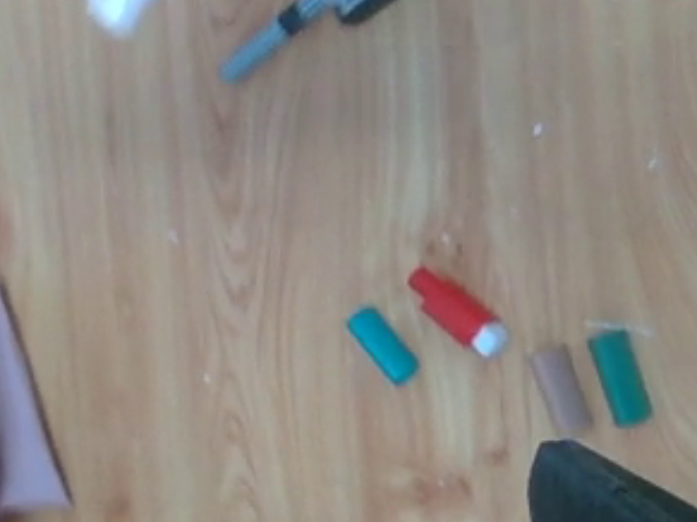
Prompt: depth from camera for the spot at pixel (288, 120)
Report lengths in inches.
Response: 16.4 in

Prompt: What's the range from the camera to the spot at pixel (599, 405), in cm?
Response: 35.5 cm

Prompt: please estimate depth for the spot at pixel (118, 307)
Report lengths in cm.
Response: 48.0 cm

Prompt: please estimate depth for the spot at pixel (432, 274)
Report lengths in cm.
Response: 38.4 cm

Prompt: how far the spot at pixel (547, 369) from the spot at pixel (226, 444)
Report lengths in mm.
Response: 159 mm

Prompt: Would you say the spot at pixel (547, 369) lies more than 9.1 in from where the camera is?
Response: yes

